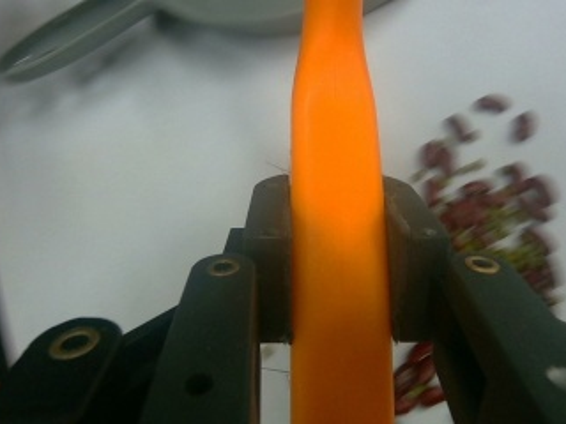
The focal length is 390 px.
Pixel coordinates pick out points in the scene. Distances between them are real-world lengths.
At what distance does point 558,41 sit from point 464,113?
71mm

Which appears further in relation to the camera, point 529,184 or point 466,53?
point 466,53

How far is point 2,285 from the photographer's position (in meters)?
0.225

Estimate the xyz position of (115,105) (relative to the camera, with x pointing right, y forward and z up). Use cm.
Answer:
(-10.9, 25.6, 7.0)

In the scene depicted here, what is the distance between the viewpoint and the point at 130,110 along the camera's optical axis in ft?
0.826

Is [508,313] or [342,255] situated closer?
[508,313]

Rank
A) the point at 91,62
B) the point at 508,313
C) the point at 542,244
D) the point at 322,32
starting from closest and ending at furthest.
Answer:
1. the point at 508,313
2. the point at 322,32
3. the point at 542,244
4. the point at 91,62

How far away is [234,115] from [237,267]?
17.5cm

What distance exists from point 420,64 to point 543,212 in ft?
0.352

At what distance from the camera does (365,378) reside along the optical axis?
0.262ft

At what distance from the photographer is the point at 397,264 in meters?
0.081

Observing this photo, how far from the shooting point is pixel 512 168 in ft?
0.618

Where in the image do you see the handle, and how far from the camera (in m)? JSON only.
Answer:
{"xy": [338, 133], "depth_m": 0.083}

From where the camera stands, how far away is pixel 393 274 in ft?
0.272

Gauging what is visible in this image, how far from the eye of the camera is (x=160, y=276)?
207 mm

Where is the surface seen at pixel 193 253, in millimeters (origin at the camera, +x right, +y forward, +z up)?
(-47, 208, -22)

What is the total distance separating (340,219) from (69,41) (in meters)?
0.229

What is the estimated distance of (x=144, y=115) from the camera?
9.76 inches
